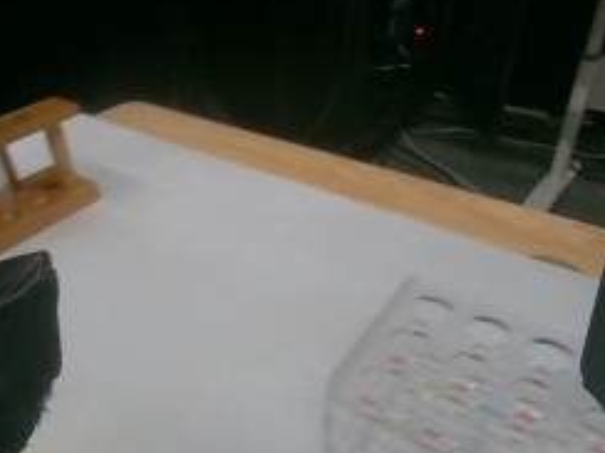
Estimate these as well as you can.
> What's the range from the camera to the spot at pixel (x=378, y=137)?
Around 184.9 cm
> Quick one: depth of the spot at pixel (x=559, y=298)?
Around 34.6 cm
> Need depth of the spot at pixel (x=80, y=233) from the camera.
Around 41.4 cm
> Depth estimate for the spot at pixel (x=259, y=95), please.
Around 164.7 cm
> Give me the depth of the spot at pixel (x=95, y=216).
Around 43.7 cm
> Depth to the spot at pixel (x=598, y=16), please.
Around 140.5 cm
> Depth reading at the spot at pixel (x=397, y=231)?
Around 41.1 cm
